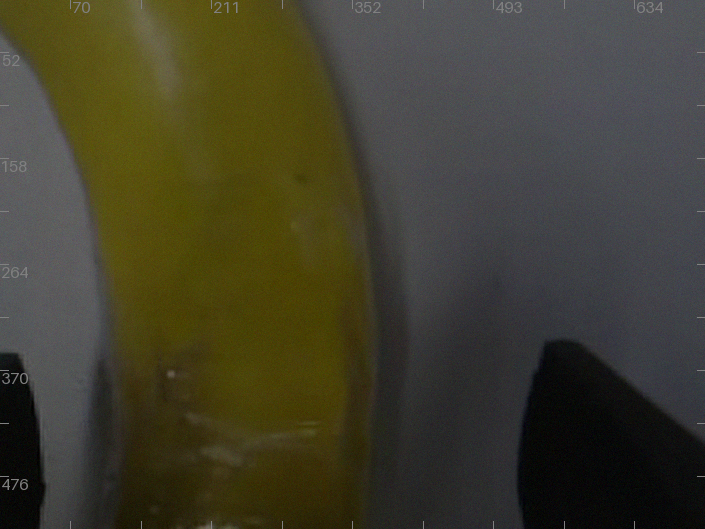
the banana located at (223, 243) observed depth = 10.9 centimeters
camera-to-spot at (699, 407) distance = 15.0 centimeters
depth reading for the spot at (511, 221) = 14.4 centimeters
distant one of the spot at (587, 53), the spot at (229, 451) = the spot at (587, 53)
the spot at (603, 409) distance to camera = 10.2 centimeters
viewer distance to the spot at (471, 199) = 14.3 centimeters
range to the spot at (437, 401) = 14.6 centimeters
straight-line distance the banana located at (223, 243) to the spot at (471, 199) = 4.6 centimeters
